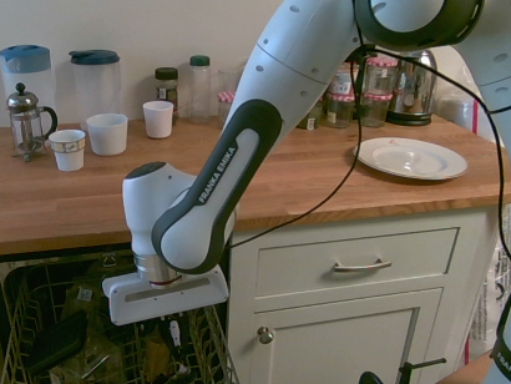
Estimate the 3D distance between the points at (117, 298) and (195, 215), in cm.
25.1
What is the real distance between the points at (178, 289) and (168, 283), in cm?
3.2
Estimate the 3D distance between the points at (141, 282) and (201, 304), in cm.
11.0
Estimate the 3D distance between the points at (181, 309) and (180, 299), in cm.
1.9
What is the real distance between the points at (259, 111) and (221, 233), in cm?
16.5
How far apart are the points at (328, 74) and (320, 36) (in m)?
0.05
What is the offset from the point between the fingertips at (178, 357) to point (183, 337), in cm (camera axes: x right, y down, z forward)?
0.9, -4.2, -2.2
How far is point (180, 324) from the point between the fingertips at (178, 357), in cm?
7.2
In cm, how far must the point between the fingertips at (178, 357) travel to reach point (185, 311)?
9.8
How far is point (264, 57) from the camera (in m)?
0.62
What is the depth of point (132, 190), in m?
0.75
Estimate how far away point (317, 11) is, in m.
0.58
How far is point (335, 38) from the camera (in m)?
0.59
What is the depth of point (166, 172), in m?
0.75
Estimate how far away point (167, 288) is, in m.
0.82
